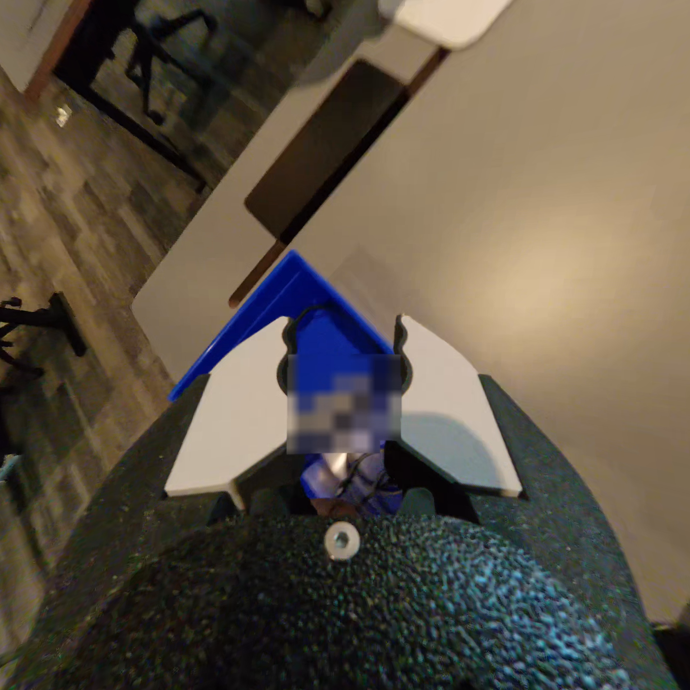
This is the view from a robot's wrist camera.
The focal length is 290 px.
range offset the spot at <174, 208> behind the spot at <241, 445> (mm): 1609
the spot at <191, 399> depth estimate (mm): 83
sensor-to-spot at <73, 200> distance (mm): 2065
